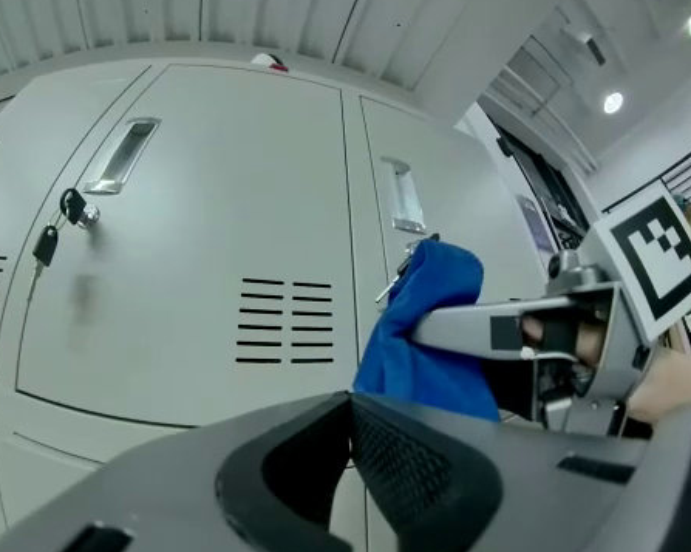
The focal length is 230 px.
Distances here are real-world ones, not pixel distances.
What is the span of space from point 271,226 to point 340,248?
0.194 feet

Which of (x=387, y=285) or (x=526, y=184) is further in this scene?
(x=526, y=184)

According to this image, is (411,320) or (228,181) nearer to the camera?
(411,320)

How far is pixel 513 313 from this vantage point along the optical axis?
10.9cm

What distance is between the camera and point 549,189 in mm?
3486

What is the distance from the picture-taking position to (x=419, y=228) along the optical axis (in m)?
0.236

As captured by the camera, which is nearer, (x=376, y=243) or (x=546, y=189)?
(x=376, y=243)

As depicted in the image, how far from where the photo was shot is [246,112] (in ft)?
0.721

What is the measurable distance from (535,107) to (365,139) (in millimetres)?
5143

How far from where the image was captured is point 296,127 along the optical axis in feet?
0.766

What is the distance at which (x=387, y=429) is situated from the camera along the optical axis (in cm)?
7.8

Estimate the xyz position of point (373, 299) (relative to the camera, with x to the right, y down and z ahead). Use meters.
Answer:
(0.022, 0.019, 0.186)

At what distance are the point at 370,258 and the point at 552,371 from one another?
0.168 metres

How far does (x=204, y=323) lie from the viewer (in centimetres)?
13.7

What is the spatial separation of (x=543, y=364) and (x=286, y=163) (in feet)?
0.901

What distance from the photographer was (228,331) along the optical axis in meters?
0.141

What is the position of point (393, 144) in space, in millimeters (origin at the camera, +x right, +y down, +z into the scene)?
(63, -174, 282)

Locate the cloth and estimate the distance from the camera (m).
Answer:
(435, 381), 0.140 m
